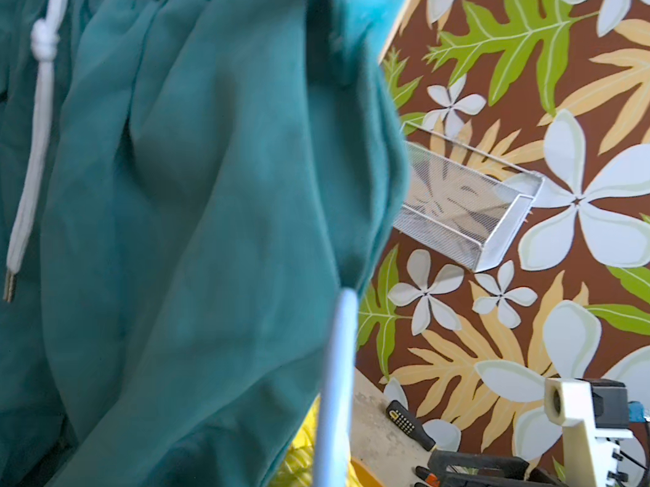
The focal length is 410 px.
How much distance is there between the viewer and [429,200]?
758mm

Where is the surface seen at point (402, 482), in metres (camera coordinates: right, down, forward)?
(0.109, 0.318, 0.558)

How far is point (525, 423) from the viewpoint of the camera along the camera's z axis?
66.4 cm

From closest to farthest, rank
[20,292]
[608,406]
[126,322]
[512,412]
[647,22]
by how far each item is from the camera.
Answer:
[126,322] → [20,292] → [608,406] → [647,22] → [512,412]

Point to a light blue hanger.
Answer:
(331, 411)

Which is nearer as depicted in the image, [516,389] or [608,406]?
[608,406]

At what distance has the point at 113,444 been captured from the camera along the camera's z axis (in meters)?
0.149

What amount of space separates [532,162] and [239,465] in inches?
25.51

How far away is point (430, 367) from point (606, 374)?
26.6cm

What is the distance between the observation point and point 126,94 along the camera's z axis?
0.171 m

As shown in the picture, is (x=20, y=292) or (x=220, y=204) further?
(x=20, y=292)

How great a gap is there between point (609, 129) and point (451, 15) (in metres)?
0.309

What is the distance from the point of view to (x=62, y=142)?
0.178 meters

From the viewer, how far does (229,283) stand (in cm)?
12.3

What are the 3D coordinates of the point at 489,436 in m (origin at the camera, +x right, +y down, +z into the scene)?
(0.283, 0.314, 0.695)

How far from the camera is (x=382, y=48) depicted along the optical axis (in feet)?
0.449

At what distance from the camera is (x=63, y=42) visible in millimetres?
196

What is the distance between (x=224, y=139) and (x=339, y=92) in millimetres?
39
